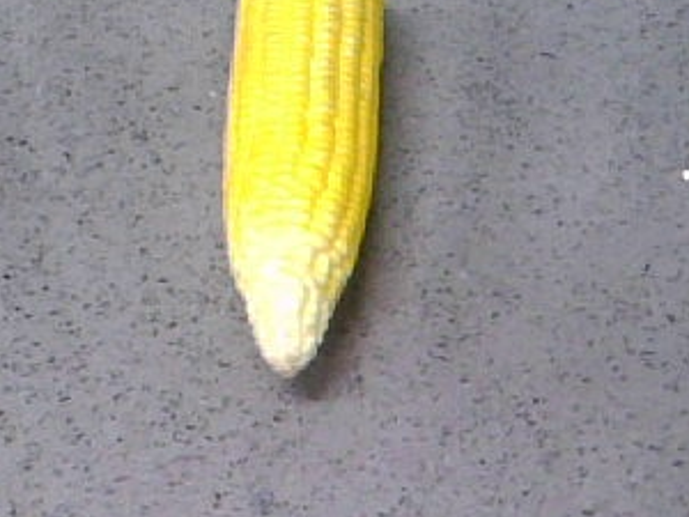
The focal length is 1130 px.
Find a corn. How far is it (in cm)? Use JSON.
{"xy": [308, 21], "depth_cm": 35.5}
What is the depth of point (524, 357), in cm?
33.2
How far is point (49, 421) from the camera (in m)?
0.32
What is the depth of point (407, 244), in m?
0.36
